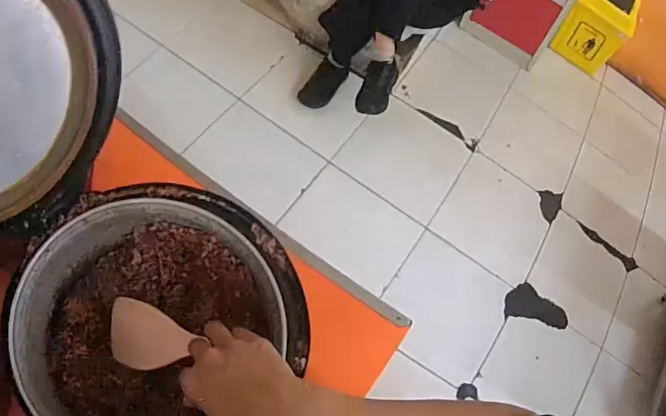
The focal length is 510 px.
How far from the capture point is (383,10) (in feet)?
5.045

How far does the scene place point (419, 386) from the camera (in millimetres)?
1439

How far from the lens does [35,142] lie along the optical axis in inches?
14.72

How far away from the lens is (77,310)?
0.446 metres

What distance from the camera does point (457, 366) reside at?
1.478 m

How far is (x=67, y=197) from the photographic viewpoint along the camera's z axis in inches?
16.20

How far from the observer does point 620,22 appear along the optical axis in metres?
1.844

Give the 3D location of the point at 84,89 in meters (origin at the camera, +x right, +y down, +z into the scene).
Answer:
(-0.209, -0.095, 0.383)

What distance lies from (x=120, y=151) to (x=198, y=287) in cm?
31.7

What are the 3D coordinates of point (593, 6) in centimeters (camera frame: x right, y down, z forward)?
(110.3, -78.9, 178.2)

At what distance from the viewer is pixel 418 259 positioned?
161.1 cm

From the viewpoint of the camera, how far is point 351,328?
59.9cm

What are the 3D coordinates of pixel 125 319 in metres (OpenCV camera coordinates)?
(-0.201, 0.115, 0.462)
